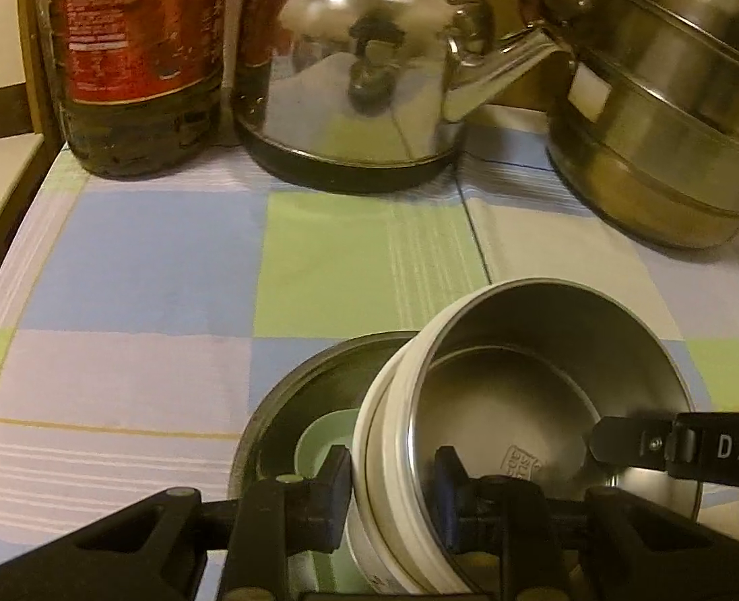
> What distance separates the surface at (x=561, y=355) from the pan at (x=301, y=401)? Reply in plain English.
Just about 5.6in.
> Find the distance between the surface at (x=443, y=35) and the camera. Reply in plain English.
Estimated at 13.8in.
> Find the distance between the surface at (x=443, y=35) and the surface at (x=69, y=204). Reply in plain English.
I get 13.4in.
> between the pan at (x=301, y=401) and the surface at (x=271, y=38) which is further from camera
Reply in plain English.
The surface at (x=271, y=38) is deeper.
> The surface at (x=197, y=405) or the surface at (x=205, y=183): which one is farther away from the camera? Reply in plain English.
That would be the surface at (x=205, y=183).
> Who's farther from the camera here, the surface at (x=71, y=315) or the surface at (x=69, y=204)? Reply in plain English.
The surface at (x=69, y=204), it's more distant.
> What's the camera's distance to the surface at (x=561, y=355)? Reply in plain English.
Close to 7.2in.
